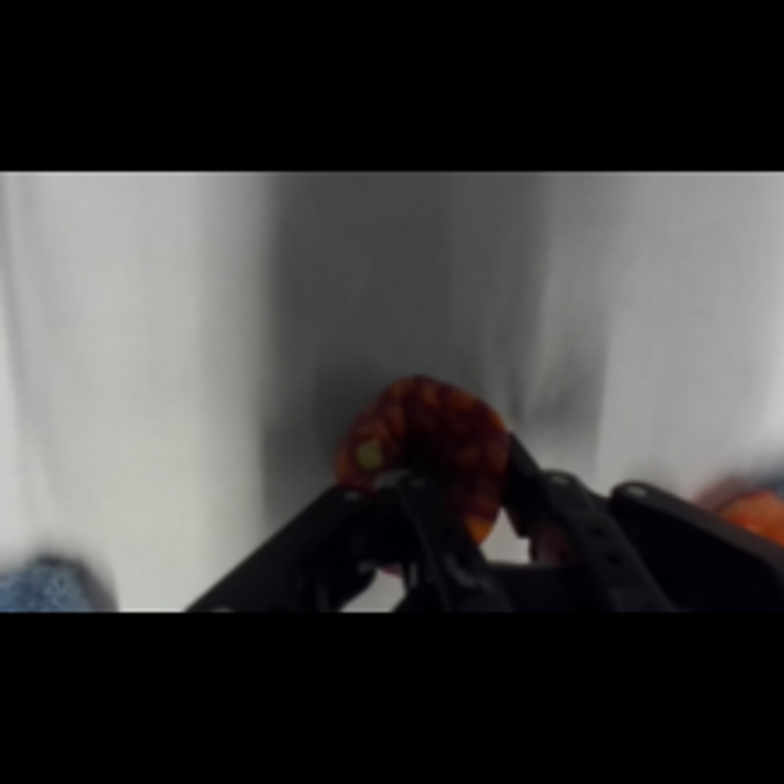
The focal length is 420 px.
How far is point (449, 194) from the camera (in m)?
0.164
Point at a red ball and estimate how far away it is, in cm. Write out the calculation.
Pixel: (425, 446)
Opposite edges: (360, 419), (502, 477)
Span in pixels = √((502 - 360)² + (477 - 419)²) = 153 px
Actual span ≈ 5.0 cm
Distance = focal length × actual span / span in pixels = 420 × 5.0 / 153 = 13.7 cm
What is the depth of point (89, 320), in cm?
15.9
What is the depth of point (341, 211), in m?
0.161
